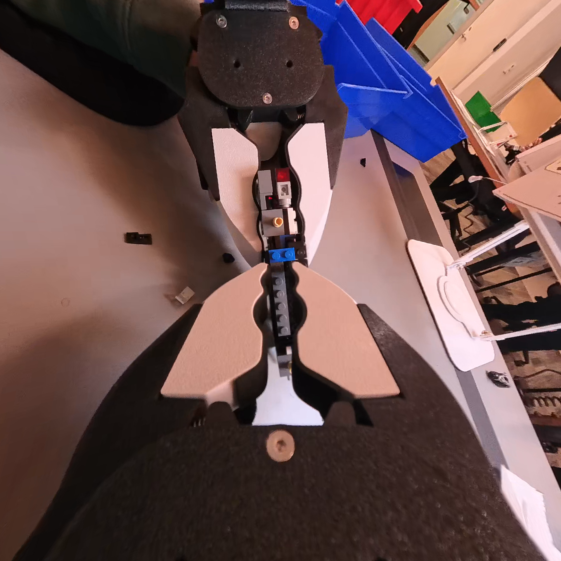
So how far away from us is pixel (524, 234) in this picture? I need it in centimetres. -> Approx. 259.3cm
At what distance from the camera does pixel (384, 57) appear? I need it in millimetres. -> Approx. 425mm
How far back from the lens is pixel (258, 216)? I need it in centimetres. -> Approx. 15.2cm
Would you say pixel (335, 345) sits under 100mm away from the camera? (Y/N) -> Y
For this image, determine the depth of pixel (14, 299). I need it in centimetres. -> Approx. 13.6cm
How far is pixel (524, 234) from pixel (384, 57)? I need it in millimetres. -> Approx. 3308mm
